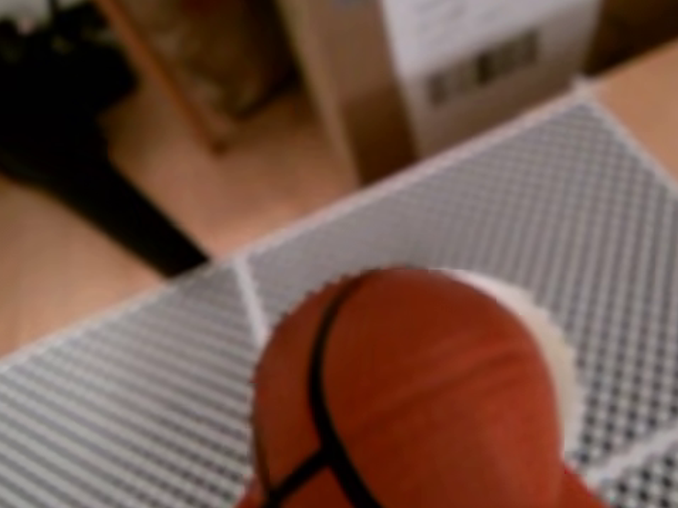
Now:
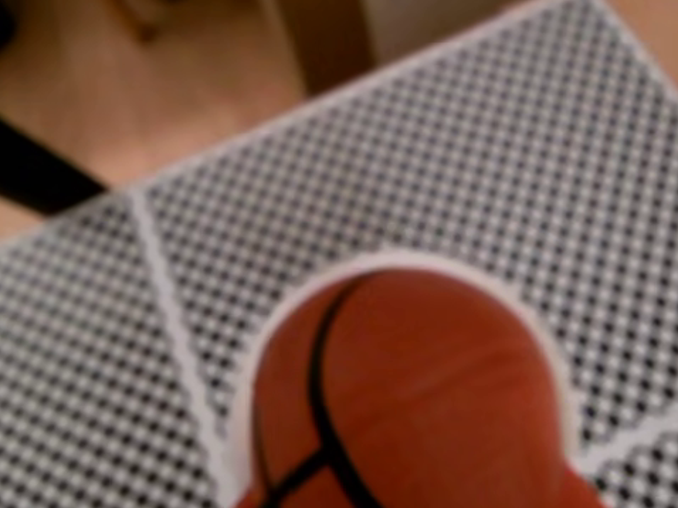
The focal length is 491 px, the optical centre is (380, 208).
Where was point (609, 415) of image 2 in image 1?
[625, 429]
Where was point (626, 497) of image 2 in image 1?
[645, 499]
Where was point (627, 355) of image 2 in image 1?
[638, 380]
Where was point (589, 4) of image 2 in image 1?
[588, 112]
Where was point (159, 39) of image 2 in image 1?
[230, 151]
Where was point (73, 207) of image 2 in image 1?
[192, 272]
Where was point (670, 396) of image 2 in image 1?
[675, 413]
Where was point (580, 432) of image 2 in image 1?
[601, 443]
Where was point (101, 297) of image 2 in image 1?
[210, 341]
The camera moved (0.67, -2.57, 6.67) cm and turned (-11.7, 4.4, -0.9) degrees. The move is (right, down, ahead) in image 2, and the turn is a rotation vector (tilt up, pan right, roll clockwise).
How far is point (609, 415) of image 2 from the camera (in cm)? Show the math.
Match in image 1: (625, 429)
Lens distortion: small
With the camera's turn undone = (625, 429) rotated by (11.7, -4.4, 0.9) degrees = (563, 315)
Disparity in y = 315 - 415 = -100 px
Pixels from centre = 315 - 208 = 107 px
Depth = (focal length · move down - pixels from centre · move ahead) / disparity = (491 · (-2.57) - 107 · 6.67) / (-100) = (-1261.87 - 713.69) / (-100) = -1975.56 / (-100) = 19.8 cm
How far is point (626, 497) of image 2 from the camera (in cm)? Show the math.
Match in image 1: (645, 499)
Lens distortion: small
With the camera's turn undone = (645, 499) rotated by (11.7, -4.4, 0.9) degrees = (574, 373)
Disparity in y = 373 - 497 = -124 px
Pixels from centre = 373 - 208 = 165 px
Depth = (focal length · move down - pixels from centre · move ahead) / disparity = (491 · (-2.57) - 165 · 6.67) / (-124) = (-1261.87 - 1100.55) / (-124) = -2362.42 / (-124) = 19.1 cm
